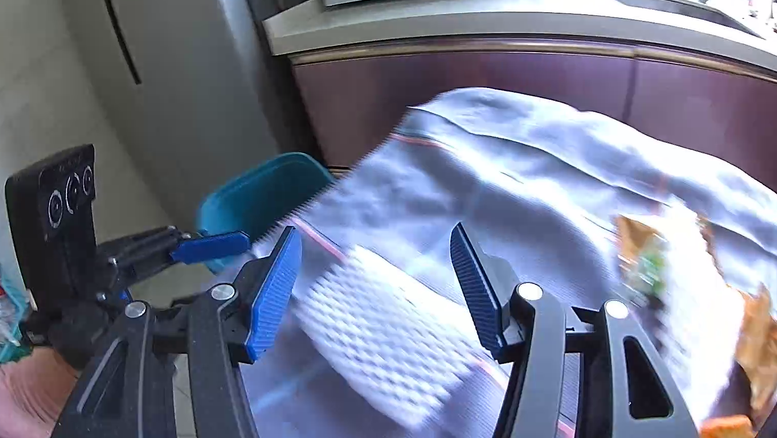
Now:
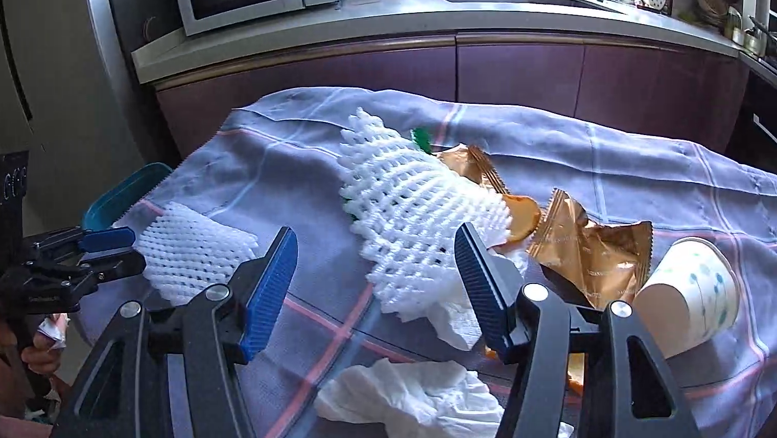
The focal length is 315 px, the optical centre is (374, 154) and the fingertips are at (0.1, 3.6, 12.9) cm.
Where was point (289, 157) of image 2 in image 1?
[513, 197]
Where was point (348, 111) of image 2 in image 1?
[565, 138]
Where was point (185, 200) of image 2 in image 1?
[367, 237]
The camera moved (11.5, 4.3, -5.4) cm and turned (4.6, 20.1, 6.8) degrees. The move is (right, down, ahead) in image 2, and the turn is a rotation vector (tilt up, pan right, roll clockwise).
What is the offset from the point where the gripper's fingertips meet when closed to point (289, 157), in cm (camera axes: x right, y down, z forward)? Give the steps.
In image 1: (513, 197)
Lens distortion: too large to triangulate
Estimated depth ≈ 31.0 cm
Right of the camera ≈ -8.6 cm
Down from the camera ≈ 0.3 cm
Offset = (right, down, depth) − fingertips = (-8.6, 0.3, 31.0) − (0.1, 3.6, 12.9) = (-8.7, -3.3, 18.1) cm
Between the fingers? no
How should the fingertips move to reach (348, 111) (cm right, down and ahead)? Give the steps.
In image 1: (565, 138)
Lens distortion: too large to triangulate
Estimated depth ≈ 38.1 cm
Right of the camera = (x − centre x) × depth / focal length = (348 − 374) × 38.1 / 315 = -3.1 cm
Down from the camera = (y − centre y) × depth / focal length = (111 − 154) × 38.1 / 315 = -5.2 cm
Offset = (right, down, depth) − fingertips = (-3.1, -5.2, 38.1) − (0.1, 3.6, 12.9) = (-3.2, -8.8, 25.2) cm
Between the fingers? no
